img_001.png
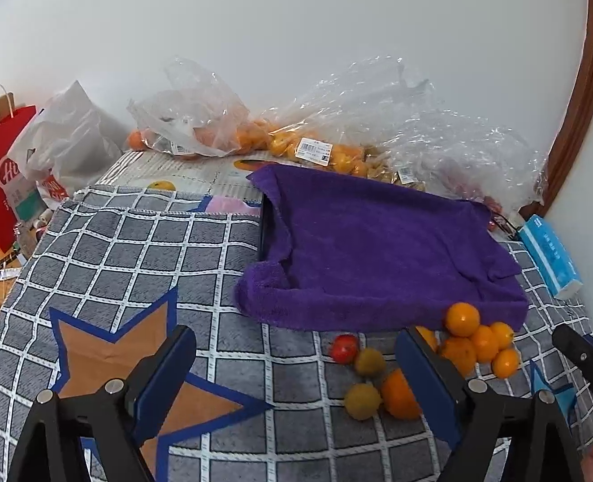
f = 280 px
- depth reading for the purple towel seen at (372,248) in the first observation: 12.3 in
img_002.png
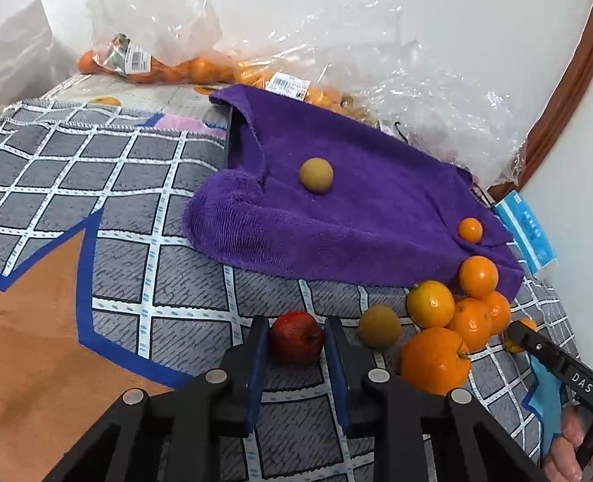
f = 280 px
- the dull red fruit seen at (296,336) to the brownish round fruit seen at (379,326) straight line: 2.1 in
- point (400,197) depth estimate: 11.1 in
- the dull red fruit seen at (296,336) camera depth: 4.2 in
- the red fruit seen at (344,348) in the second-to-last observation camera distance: 7.7 in
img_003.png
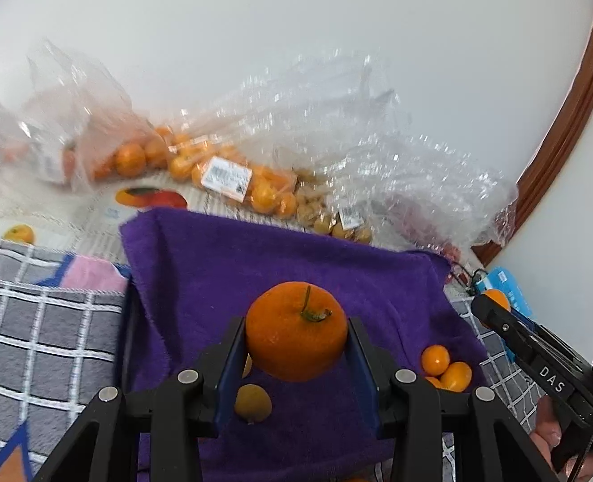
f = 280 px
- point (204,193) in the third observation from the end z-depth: 13.2 in
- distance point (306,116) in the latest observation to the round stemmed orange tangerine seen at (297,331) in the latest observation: 11.4 in
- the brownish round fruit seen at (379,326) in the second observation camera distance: 5.4 in
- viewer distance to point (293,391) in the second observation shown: 4.2 in
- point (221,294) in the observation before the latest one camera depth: 5.1 in
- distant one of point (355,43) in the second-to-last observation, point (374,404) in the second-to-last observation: point (355,43) in the second-to-last observation
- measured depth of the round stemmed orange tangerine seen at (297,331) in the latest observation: 3.7 in
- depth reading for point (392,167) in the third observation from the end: 16.6 in
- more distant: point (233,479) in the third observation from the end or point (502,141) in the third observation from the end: point (502,141) in the third observation from the end
